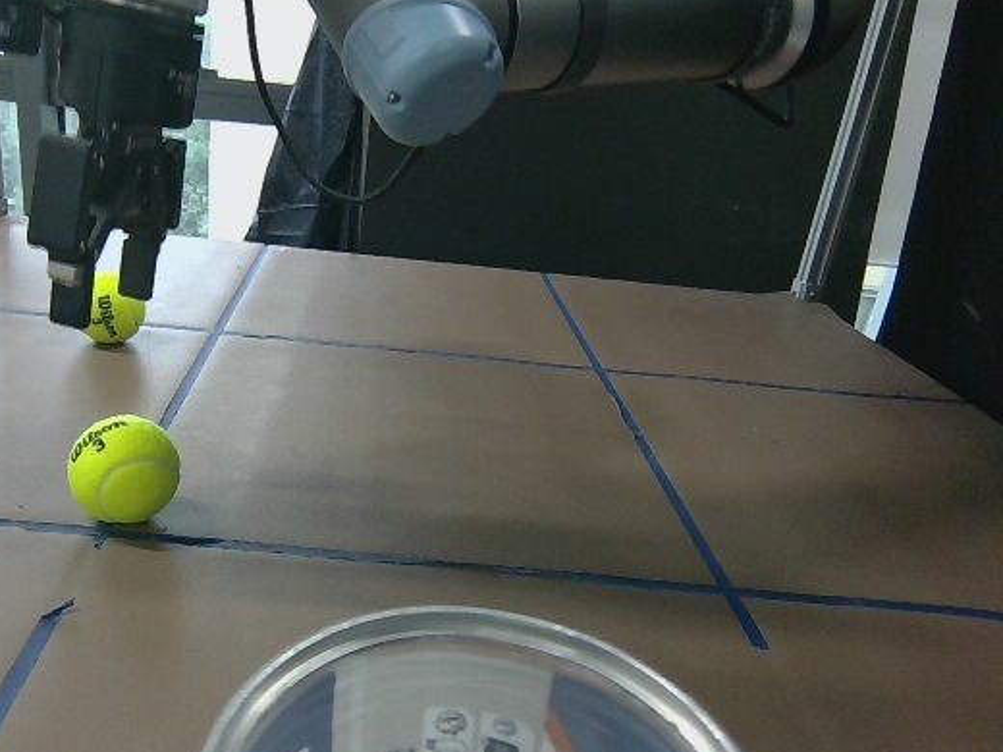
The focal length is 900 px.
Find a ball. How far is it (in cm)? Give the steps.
Pixel: (126, 459)
Edges: (68, 469), (178, 469)
Size in pixels = 178 - 68 = 110 px
Real size: about 6.5 cm
Distance from the camera = focal length * real size / size in pixels = 900 * 6.5 / 110 = 53.2 cm
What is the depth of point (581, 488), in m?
0.68
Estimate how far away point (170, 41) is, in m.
0.45
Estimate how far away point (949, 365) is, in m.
1.07
